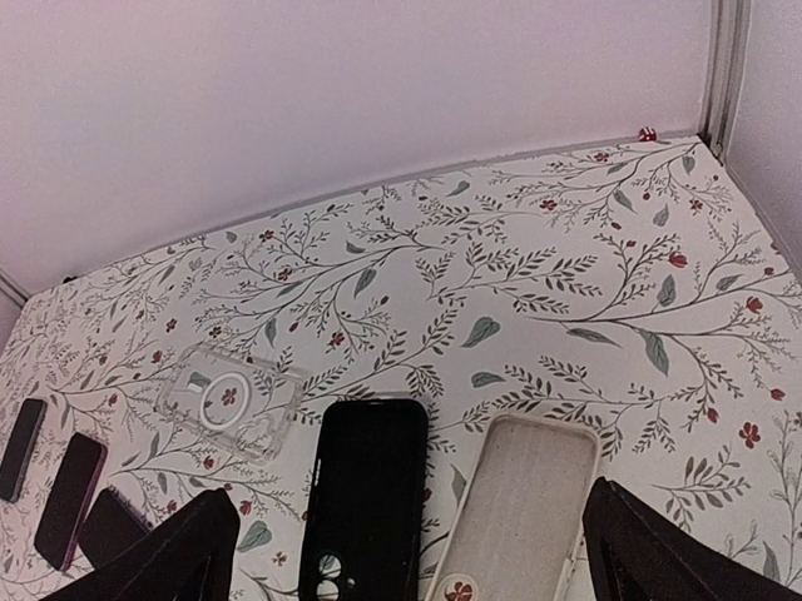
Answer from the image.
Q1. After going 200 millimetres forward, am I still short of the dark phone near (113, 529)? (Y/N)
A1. N

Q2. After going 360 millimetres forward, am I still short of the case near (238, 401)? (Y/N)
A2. N

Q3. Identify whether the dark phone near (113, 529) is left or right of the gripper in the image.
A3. Left

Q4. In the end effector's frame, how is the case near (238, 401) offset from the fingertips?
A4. Left by 139 millimetres, down by 134 millimetres and forward by 204 millimetres

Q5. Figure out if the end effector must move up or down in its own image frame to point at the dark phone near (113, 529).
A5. Down

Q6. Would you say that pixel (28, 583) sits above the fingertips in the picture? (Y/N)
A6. N

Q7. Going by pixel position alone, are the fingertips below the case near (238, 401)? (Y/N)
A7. Y

